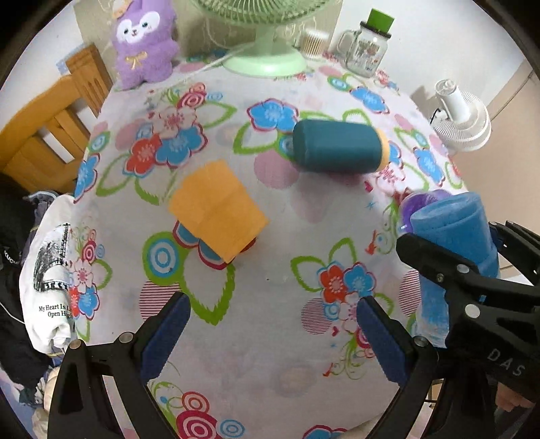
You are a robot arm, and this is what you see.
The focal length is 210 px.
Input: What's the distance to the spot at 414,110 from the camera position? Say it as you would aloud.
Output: Thirteen inches.
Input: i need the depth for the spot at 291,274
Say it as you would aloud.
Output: Eight inches.
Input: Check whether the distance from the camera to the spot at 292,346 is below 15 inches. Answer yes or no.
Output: Yes.
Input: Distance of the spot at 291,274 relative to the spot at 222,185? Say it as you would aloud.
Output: Four inches.
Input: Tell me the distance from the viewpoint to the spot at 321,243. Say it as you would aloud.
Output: Nine inches.
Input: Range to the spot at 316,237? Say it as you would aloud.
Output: Nine inches.
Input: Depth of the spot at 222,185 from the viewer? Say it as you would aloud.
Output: Six inches.
